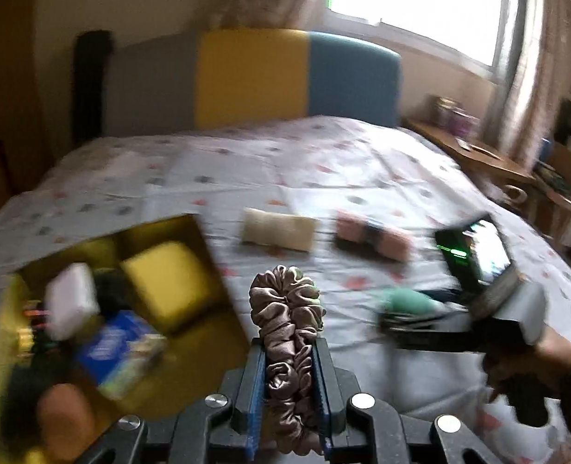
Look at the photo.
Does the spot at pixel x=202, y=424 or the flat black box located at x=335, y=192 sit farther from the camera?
I can't see the flat black box here.
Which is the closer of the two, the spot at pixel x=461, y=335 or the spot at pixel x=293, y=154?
That would be the spot at pixel x=461, y=335.
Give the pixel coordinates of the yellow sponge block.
x=165, y=278
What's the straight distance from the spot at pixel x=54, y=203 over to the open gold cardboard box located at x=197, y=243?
42.0 cm or so.
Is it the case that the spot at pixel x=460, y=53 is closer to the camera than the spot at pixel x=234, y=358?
nope
